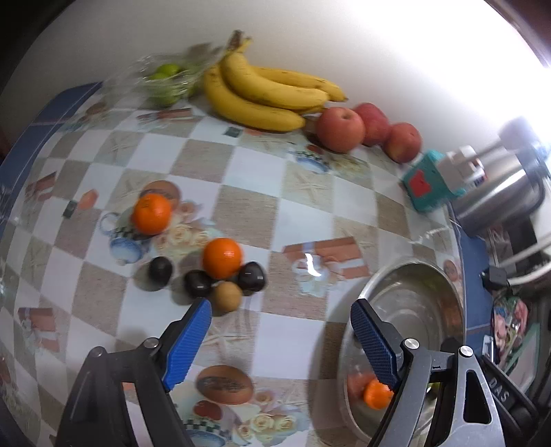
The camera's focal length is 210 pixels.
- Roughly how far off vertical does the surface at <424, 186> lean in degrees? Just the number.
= 2
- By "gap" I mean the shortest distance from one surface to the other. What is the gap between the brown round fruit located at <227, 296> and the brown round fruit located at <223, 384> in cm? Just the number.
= 5.0
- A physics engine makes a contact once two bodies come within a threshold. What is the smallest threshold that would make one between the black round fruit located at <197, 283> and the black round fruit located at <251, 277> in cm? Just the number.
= 2.1
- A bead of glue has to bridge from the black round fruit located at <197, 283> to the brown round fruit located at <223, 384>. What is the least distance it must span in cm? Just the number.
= 6.3
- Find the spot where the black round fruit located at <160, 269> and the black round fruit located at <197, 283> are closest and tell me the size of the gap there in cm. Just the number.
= 1.2
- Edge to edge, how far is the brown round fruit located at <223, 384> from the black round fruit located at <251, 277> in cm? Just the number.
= 7.1
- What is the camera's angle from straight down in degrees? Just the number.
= 28
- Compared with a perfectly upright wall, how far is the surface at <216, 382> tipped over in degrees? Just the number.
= 89
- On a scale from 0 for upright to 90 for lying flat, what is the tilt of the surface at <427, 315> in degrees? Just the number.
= 84
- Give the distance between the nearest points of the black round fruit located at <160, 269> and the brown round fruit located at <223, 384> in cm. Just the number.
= 8.1
